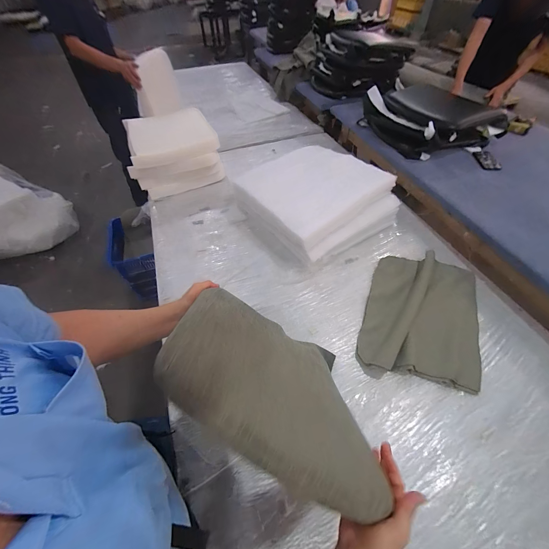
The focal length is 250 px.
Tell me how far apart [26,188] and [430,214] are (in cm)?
291.4

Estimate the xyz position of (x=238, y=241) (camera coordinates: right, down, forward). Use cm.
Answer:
(-15.7, -14.2, 110.0)

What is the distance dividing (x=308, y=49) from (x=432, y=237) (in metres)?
1.748

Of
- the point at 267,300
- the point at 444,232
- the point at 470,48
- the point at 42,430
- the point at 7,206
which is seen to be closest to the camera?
the point at 42,430

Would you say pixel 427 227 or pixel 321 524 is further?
pixel 427 227

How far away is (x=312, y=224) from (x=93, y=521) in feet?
2.835

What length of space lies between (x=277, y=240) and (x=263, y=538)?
86.7 centimetres

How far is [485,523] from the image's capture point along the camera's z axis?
54.3 cm

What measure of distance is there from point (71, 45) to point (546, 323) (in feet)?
7.991

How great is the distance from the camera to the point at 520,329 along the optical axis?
81.0cm

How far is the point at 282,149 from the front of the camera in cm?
161.4

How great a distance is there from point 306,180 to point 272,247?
351 millimetres

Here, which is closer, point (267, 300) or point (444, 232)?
point (267, 300)

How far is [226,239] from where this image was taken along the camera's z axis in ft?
3.645

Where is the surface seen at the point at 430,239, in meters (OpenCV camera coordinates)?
(0.685, -0.151, 1.103)

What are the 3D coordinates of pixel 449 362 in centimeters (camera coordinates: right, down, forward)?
(52.4, 26.3, 75.5)

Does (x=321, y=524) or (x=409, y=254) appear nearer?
(x=321, y=524)

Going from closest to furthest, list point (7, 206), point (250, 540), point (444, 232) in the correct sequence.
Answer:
point (250, 540)
point (444, 232)
point (7, 206)

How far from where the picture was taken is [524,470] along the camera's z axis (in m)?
0.588

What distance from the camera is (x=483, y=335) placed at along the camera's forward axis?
2.681 feet

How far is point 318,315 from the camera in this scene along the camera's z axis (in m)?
0.876

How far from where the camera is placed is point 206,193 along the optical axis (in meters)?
1.308

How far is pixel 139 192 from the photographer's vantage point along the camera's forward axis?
6.925 feet
